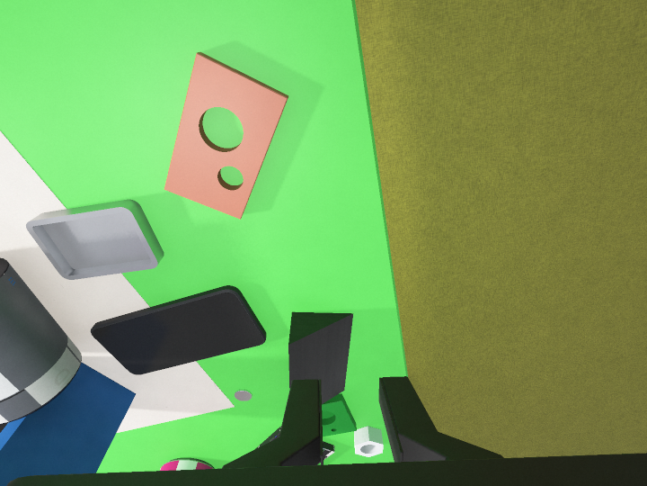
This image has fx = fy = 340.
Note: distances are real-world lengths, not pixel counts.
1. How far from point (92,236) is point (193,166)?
roughly 0.10 m
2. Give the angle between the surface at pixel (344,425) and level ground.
roughly 0 deg
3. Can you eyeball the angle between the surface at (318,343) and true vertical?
roughly 56 deg
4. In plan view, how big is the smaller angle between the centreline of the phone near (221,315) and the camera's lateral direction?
roughly 19 deg
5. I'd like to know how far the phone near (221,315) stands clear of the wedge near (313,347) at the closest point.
roughly 0.02 m
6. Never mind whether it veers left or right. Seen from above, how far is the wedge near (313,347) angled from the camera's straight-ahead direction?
roughly 3 deg
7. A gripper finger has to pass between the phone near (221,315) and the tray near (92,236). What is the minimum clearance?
roughly 0.04 m
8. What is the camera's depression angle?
roughly 58 deg
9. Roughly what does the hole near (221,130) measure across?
roughly 0.03 m
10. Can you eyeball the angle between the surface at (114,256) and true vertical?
roughly 90 deg
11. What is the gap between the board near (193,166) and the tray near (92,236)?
roughly 0.03 m
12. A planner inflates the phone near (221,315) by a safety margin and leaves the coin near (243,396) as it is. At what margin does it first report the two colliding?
roughly 0.06 m
